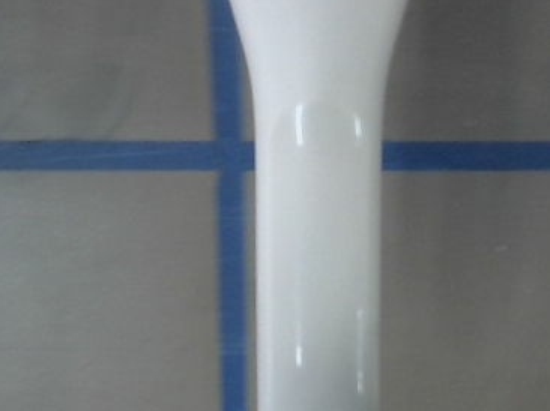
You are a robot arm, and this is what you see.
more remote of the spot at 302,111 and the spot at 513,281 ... The spot at 513,281
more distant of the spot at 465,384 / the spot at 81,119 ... The spot at 465,384
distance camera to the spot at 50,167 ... 23.0 centimetres
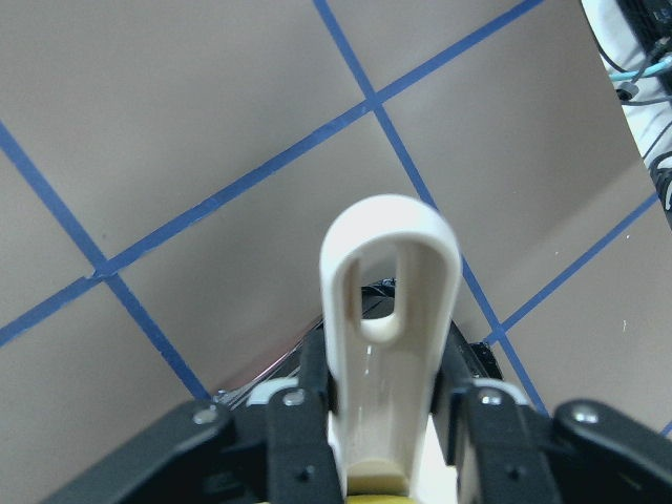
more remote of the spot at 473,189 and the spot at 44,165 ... The spot at 473,189
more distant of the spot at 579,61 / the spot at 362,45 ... The spot at 579,61
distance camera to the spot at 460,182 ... 45.6 centimetres
